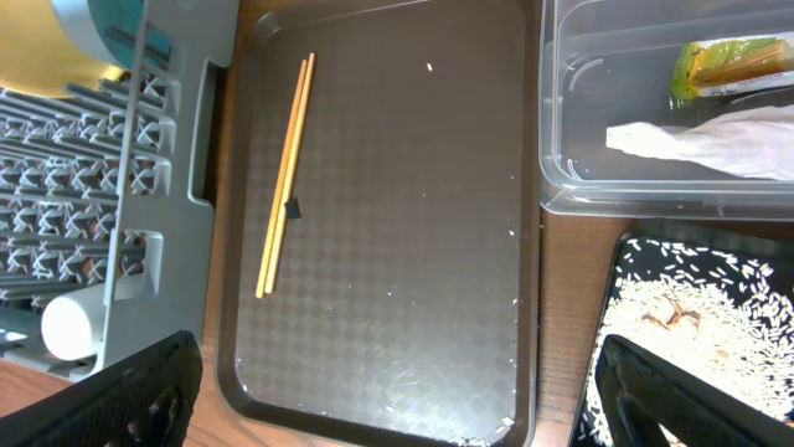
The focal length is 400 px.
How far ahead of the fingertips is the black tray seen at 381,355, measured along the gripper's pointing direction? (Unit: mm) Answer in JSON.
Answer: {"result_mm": 196}
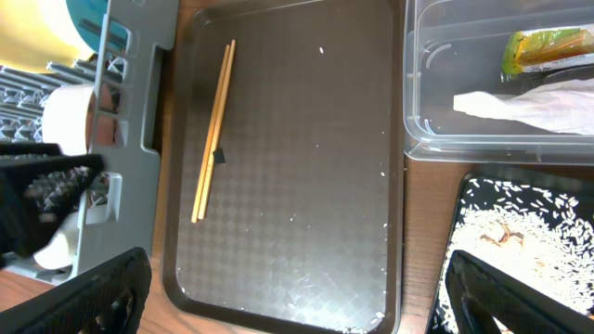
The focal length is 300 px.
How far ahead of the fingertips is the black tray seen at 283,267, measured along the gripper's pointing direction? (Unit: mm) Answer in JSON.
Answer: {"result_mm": 195}
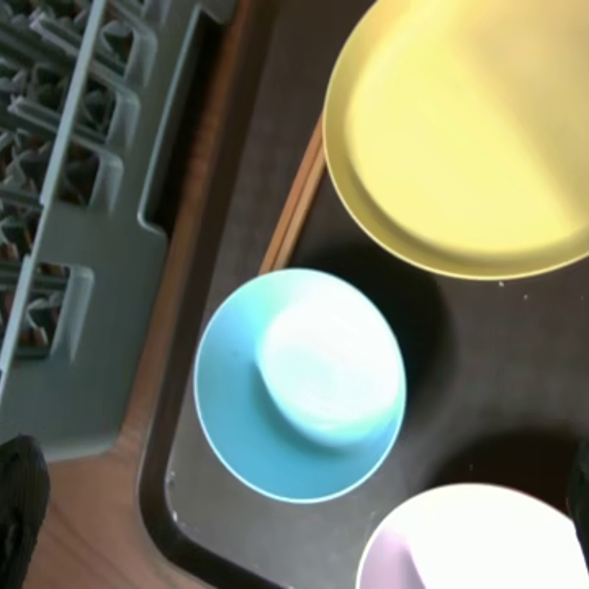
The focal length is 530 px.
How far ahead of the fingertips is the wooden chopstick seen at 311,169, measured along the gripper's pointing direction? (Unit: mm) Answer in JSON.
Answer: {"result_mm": 256}
